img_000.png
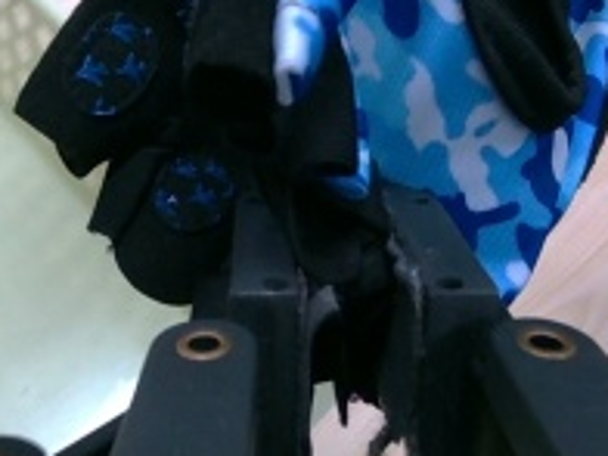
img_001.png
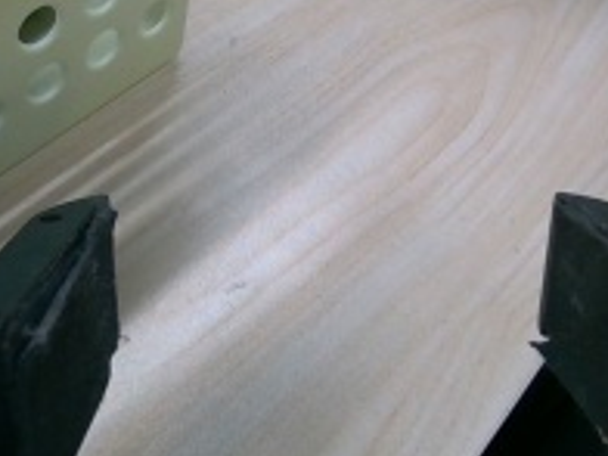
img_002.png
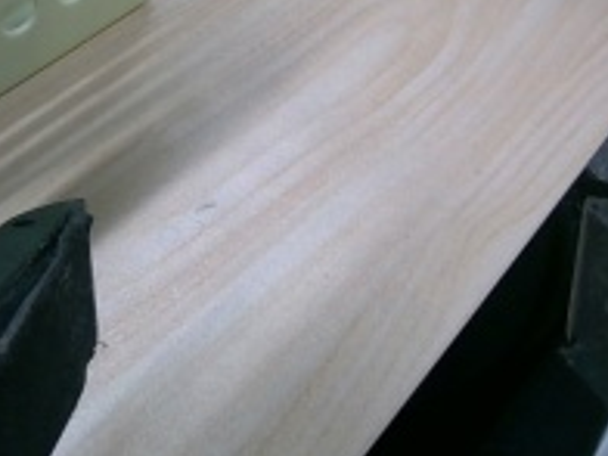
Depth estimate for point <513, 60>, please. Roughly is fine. 192 millimeters
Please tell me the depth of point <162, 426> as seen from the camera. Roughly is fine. 124 millimeters
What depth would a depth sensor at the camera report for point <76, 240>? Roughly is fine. 88 millimeters
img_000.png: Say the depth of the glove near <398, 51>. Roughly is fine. 118 millimeters
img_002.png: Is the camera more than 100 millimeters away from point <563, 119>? yes
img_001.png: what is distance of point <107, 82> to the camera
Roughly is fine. 150 millimeters
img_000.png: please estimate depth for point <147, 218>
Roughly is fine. 103 millimeters
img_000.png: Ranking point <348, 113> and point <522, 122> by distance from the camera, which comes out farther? point <522, 122>
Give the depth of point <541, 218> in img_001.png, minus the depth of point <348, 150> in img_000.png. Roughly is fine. 86 millimeters
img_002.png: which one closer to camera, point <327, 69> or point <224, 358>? point <224, 358>
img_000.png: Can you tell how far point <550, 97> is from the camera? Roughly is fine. 127 millimeters
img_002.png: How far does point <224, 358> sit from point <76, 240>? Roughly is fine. 53 millimeters
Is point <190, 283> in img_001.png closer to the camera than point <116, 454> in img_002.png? no
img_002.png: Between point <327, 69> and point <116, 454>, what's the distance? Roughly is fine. 107 millimeters
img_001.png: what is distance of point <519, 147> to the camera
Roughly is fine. 182 millimeters
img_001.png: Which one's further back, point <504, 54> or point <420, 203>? point <504, 54>
